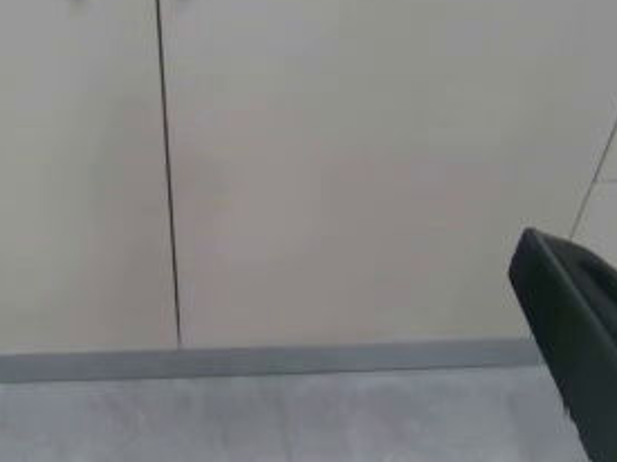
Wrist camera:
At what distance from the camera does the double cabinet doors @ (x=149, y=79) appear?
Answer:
That's 63.9 centimeters.
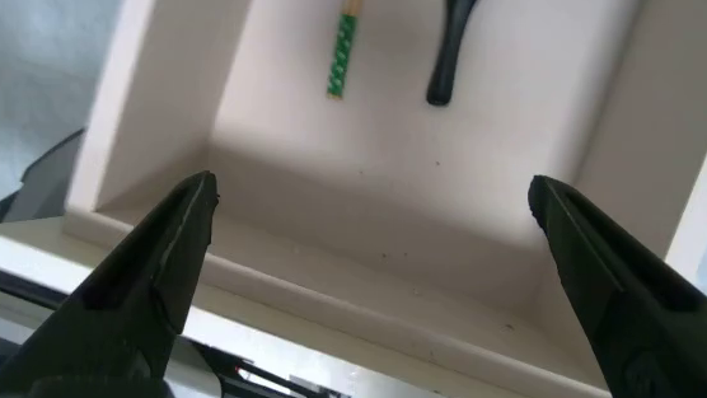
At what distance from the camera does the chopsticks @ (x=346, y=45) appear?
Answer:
That's 37.0 centimeters.
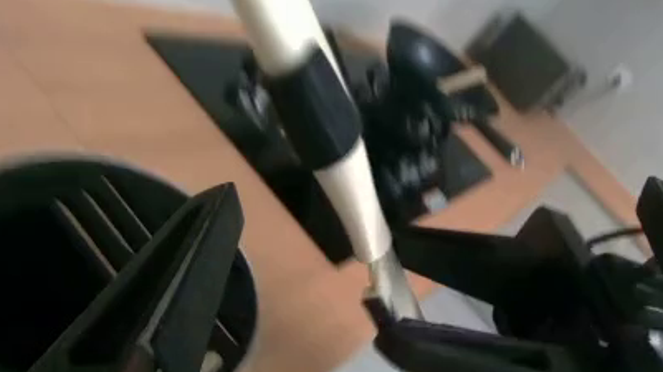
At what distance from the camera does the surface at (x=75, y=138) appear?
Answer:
That's 59.4 centimeters.
